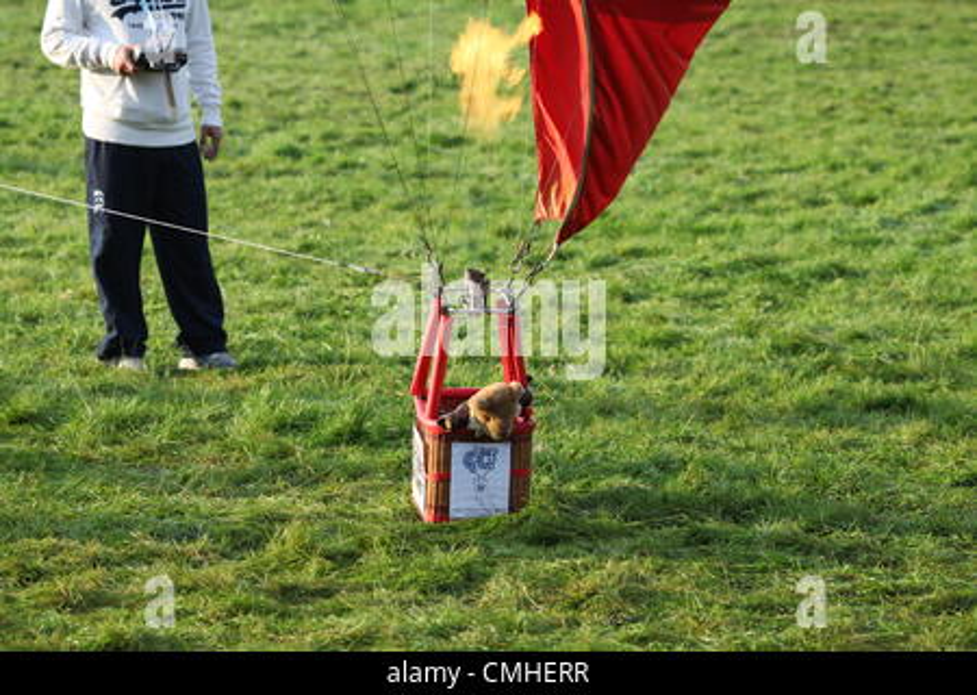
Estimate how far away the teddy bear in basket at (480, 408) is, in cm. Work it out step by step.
Edges: (448, 431), (519, 382)
Actual span ≈ 30.4 cm
Span in pixels = √((519 - 448)² + (431 - 382)²) = 86 px
Focal length ≈ 3020 px
Depth = focal length × actual span / span in pixels = 3020 × 30.4 / 86 = 1067.5 cm
